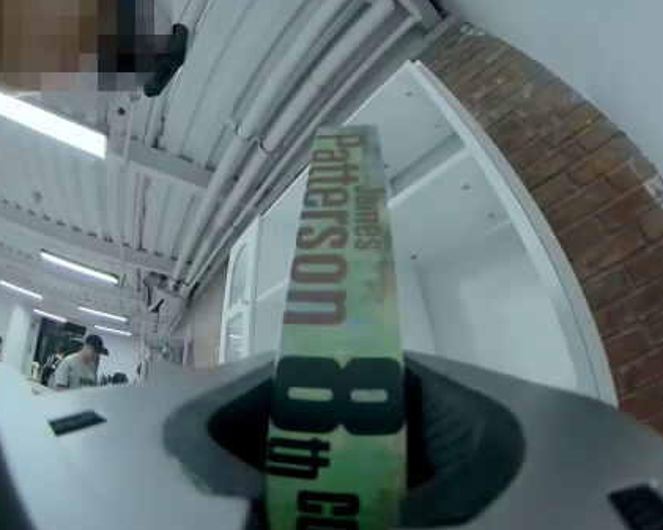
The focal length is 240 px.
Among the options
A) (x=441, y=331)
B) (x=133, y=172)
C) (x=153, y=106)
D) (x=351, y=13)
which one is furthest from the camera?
(x=133, y=172)

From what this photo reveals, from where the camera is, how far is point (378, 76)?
0.959 m

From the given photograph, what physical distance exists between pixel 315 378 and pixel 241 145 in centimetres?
139.6

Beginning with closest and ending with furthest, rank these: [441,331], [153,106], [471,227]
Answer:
[471,227] < [441,331] < [153,106]

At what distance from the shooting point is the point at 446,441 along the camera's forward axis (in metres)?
0.067

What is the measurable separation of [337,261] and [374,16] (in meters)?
1.122

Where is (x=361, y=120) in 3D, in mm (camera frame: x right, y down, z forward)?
(71, -346, 502)

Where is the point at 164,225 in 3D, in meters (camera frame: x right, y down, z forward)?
(-1.897, -0.402, 2.367)

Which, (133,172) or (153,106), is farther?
(133,172)

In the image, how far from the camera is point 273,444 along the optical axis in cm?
7.3

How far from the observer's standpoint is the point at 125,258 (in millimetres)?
2585

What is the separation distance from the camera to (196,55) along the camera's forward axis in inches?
38.77

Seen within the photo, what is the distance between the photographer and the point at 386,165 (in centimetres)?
63.8

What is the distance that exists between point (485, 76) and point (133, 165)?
2202 millimetres

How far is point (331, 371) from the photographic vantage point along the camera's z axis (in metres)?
0.082

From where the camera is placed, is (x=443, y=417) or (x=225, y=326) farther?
(x=225, y=326)

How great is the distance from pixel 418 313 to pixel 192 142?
1915 millimetres

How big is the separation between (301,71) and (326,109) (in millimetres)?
232

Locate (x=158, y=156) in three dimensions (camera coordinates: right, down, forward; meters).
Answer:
(-1.367, -0.809, 1.505)

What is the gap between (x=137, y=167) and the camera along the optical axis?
143.0 centimetres

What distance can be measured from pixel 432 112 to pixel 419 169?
0.549 feet

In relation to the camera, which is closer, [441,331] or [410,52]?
[441,331]

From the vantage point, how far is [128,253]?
262.9 cm
